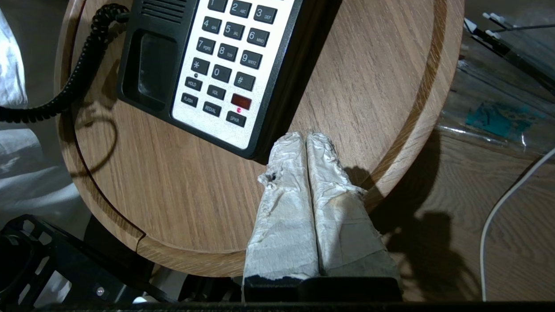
What distance separates the spot at pixel <134, 218> from the camera? No need to be exact. Don't use digits.
Answer:
two hundred seventy millimetres
quick check: the spot at pixel <41, 270> or the spot at pixel <468, 95> closer to cam?
Answer:
the spot at pixel <41, 270>
Distance of the spot at pixel <121, 153> from the lens? No need to be exact. Don't use digits.
Answer:
two hundred eighty-three millimetres
